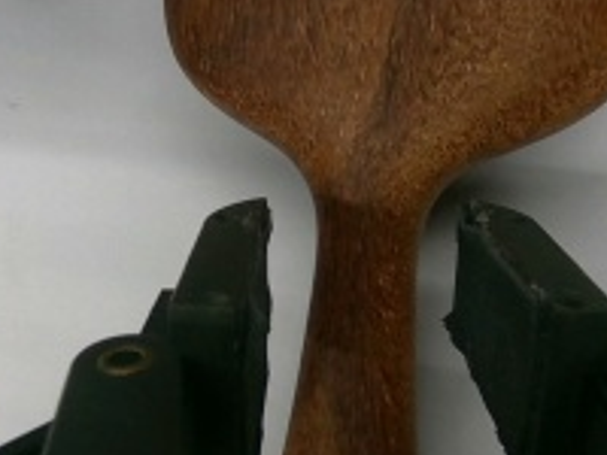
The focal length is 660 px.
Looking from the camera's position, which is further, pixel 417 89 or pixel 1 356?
pixel 1 356

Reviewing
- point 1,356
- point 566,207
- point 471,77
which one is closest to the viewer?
point 471,77

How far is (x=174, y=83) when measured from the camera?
0.15m

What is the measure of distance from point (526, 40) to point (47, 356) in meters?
0.12

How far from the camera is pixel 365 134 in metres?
0.10

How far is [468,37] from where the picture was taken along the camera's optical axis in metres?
0.10

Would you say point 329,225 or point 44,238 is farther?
point 44,238

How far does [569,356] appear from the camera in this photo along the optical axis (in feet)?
0.23

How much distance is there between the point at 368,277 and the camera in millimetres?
105

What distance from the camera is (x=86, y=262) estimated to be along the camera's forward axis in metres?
0.15

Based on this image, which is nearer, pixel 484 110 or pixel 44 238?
pixel 484 110

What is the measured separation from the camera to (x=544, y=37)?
9.6 centimetres

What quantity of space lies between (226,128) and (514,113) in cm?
6.6

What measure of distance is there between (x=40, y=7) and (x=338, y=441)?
0.12m

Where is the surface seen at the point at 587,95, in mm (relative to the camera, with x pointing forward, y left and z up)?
(99, -43, 20)

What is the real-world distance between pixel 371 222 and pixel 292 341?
0.133ft

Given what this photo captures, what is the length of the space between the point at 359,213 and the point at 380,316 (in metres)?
0.02

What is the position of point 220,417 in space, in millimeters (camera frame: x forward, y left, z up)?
(67, 8, -19)

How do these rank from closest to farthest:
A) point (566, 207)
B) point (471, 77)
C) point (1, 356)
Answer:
point (471, 77), point (566, 207), point (1, 356)

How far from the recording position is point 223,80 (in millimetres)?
109

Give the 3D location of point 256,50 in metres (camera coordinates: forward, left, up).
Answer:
(0.106, 0.008, 0.029)

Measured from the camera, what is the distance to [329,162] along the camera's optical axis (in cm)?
10.4

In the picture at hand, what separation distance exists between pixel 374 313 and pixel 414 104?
0.110 feet
